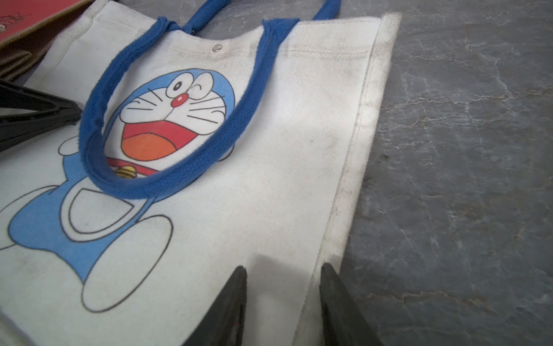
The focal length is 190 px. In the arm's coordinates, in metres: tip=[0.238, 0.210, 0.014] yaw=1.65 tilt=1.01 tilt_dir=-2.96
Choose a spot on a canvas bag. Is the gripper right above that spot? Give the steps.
Canvas bag: pixel (121, 254)
Where the gripper would land: (284, 280)
Gap right in the image ≈ -0.094 m
Gap up in the image ≈ 0.012 m
Image right, in the arm's axes = (cos(yaw), sin(yaw)) = (cos(1.65), sin(1.65)) = (-0.079, 0.997)
Image up, in the arm's axes = (-sin(yaw), cos(yaw)) = (-0.997, -0.079)
Move = gap right × image right + gap up × image up = -0.094 × (-0.079, 0.997) + 0.012 × (-0.997, -0.079) = (-0.005, -0.095) m
Goal = tip + move = (0.238, 0.210) + (-0.005, -0.095) = (0.233, 0.115) m
Distance to move = √((-0.005)² + (-0.095)²) = 0.095 m
Lined up (within 0.02 m)? 0.095 ≥ 0.02, so no
